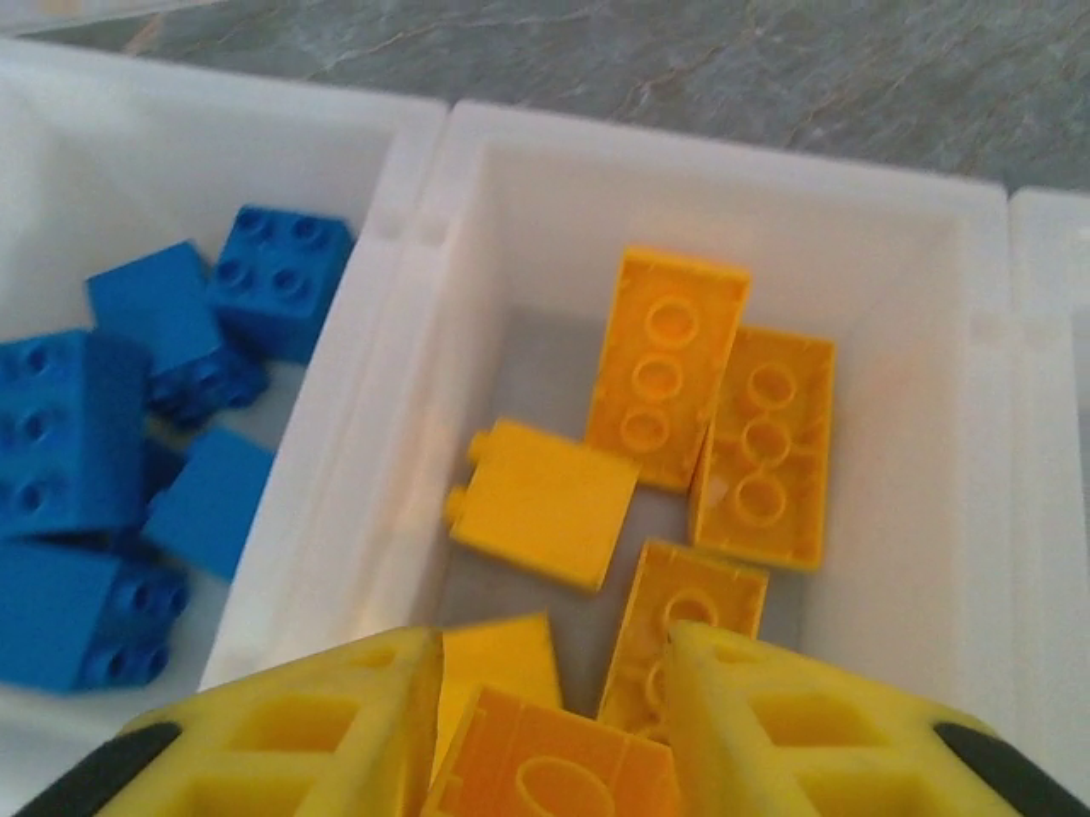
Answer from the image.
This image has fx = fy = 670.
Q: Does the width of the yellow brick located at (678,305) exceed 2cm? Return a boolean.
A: True
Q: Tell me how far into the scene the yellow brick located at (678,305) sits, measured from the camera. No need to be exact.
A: About 17cm
